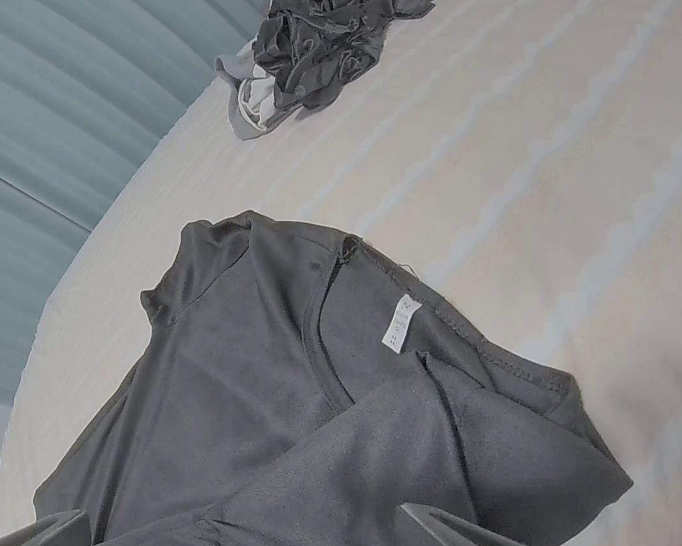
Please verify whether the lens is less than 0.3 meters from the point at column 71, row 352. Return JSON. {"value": false}
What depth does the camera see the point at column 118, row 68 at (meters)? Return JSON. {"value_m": 1.171}
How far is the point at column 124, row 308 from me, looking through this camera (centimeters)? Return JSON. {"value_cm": 47.0}
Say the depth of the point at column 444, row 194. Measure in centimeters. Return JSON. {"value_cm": 24.8}
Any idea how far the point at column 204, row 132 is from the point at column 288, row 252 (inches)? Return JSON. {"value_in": 24.7}
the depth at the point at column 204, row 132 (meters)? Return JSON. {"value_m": 0.754}
